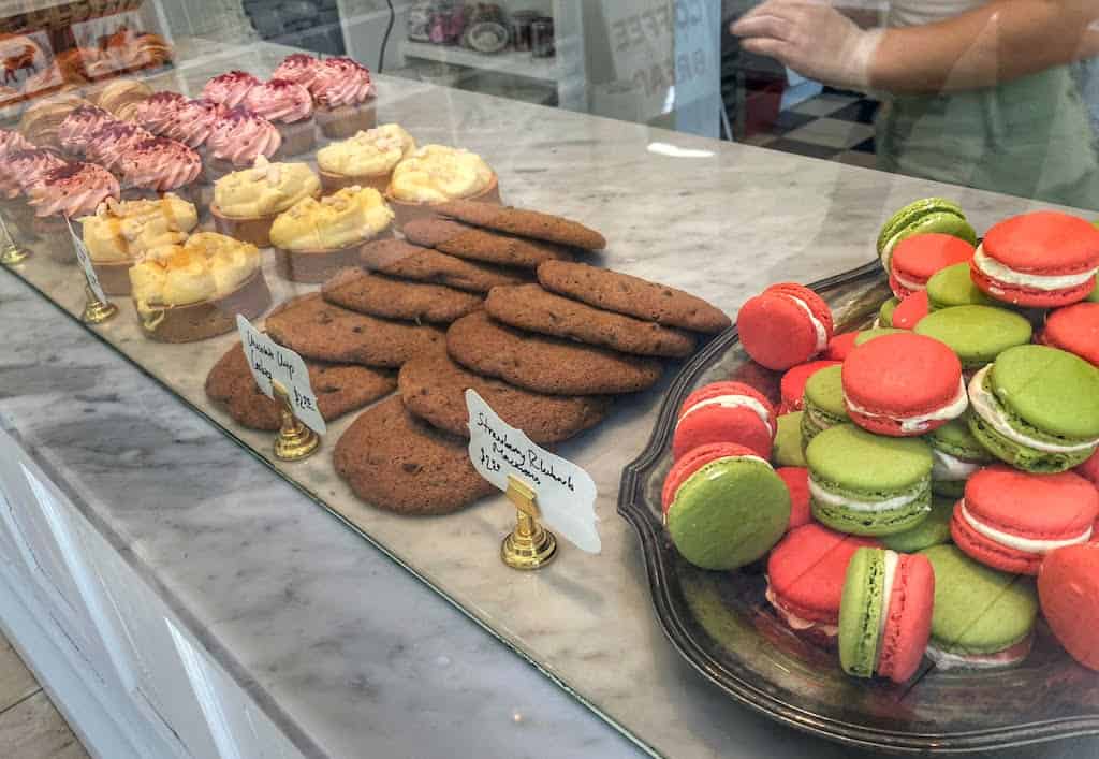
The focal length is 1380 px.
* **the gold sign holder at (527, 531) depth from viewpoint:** 584 millimeters
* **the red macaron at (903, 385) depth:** 489 millimeters
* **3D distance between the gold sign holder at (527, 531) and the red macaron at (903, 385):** 176 millimeters
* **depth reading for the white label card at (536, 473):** 551 millimeters
